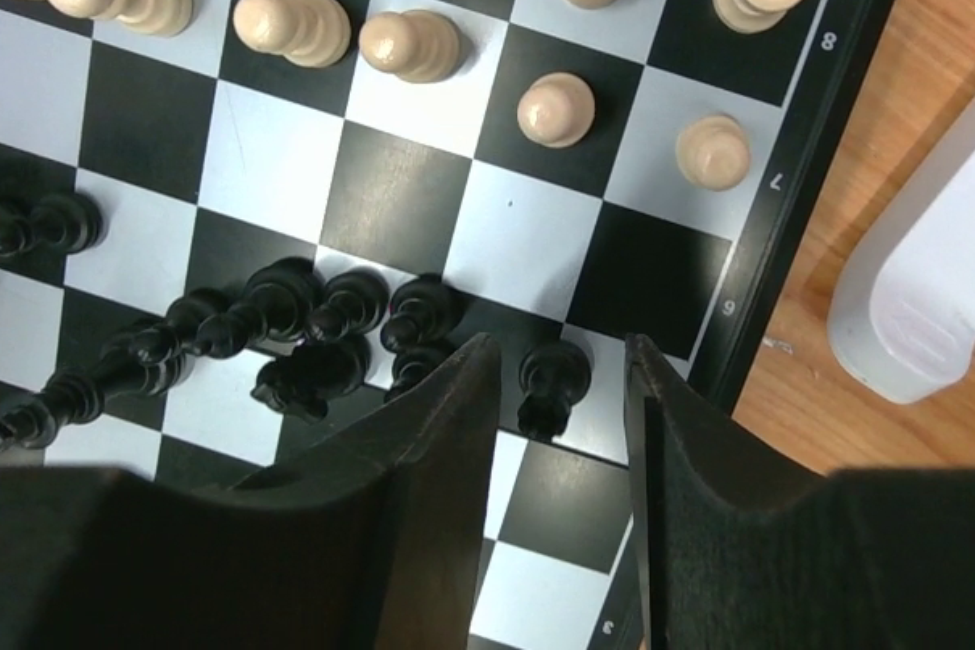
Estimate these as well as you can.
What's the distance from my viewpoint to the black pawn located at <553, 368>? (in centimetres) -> The black pawn located at <553, 368> sits about 15.9 centimetres away.
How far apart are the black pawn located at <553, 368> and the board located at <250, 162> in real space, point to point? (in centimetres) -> The distance is about 8.8 centimetres.
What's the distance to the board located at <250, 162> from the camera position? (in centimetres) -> 16.5 centimetres or so.
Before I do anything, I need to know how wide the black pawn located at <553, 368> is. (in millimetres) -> Approximately 16 millimetres.
